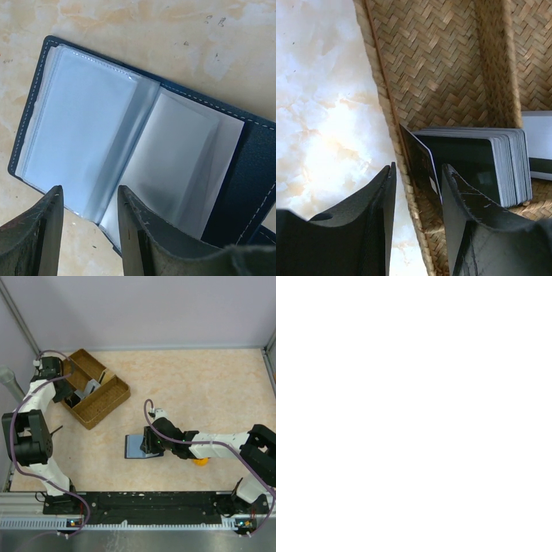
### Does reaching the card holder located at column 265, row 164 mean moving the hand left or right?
right

